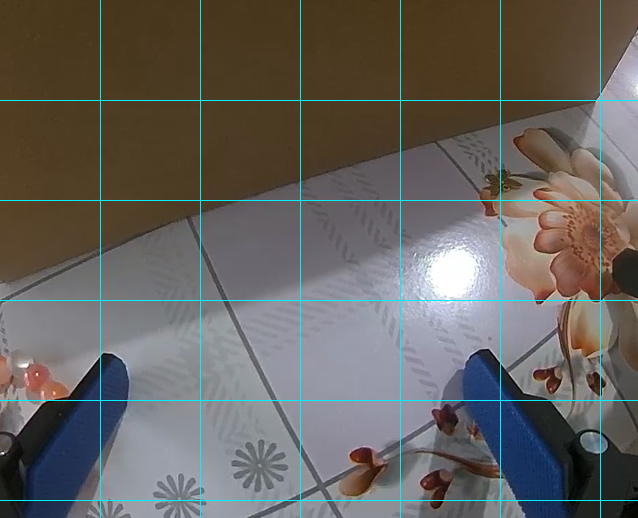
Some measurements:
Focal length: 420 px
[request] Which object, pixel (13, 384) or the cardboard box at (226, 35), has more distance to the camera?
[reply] pixel (13, 384)
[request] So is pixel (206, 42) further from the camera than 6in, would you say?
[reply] no
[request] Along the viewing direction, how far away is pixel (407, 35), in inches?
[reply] 4.0
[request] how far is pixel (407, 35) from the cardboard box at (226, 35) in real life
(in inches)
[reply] 2.0
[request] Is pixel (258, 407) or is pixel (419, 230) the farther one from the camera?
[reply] pixel (419, 230)
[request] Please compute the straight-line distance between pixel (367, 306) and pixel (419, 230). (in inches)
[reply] 1.3
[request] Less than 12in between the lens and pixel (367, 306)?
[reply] yes
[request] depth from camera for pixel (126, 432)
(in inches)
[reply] 4.1
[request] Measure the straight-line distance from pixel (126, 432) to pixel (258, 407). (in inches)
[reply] 1.6
